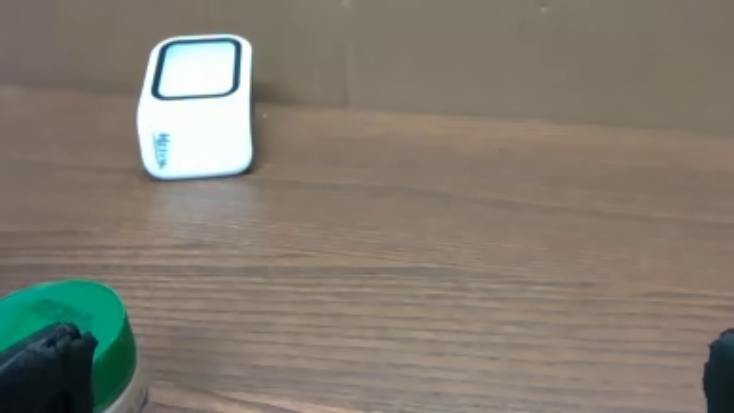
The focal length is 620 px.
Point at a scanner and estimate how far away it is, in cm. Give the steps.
Location: (199, 107)
Opposite edges: (136, 108), (252, 105)
Size in the image = √((252 − 136)² + (108 − 105)²) = 116 px
Actual size ≈ 9.2 cm
Depth = focal length × actual size ÷ size in the image = 620 × 9.2 ÷ 116 = 49.2 cm
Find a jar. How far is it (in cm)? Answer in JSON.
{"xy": [61, 305], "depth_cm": 25.4}
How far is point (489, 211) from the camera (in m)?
0.476
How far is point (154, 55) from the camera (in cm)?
54.6
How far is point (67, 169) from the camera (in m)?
0.531
